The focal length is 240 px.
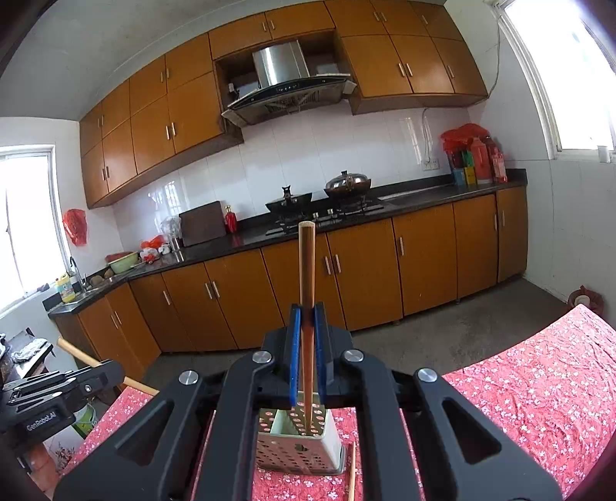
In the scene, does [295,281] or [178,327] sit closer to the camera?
[295,281]

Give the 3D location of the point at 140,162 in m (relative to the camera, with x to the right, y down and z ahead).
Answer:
(-1.291, -0.683, 1.410)

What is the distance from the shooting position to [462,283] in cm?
135.3

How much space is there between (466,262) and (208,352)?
1.975 metres

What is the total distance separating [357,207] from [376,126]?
759mm

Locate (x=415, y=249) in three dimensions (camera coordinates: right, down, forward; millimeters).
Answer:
(633, -6, 1301)

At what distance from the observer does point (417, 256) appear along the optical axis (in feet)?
4.304

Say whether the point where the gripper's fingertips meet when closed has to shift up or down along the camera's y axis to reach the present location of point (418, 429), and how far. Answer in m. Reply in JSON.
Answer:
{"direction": "down", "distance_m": 0.018}

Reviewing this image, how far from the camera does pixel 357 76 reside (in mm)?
1227

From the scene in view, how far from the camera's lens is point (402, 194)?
5.570ft

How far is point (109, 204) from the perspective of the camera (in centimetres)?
177.0

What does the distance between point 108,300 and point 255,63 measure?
1966mm

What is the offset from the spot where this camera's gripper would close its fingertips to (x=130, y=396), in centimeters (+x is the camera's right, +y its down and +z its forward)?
(-46.3, 34.3, 27.0)

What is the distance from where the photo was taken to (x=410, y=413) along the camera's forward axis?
60 millimetres

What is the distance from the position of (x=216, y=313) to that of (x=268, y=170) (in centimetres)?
112.0

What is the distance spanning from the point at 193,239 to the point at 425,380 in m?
2.046

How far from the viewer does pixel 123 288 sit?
139.1 centimetres

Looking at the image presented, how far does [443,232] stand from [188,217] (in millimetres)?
1915

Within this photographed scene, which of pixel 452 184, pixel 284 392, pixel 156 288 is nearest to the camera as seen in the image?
pixel 284 392

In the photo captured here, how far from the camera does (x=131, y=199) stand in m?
1.875

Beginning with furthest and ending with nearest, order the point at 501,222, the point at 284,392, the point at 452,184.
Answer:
the point at 452,184
the point at 501,222
the point at 284,392

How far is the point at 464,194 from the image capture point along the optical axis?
1200mm

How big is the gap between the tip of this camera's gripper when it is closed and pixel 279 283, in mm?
1277

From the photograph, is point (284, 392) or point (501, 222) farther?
point (501, 222)

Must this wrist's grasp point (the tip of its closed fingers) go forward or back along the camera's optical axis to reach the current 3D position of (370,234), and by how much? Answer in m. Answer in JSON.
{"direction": "forward", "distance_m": 1.161}

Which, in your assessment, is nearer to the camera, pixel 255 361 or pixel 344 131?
pixel 255 361

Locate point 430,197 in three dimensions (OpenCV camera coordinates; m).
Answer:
(0.786, -0.342, 1.355)
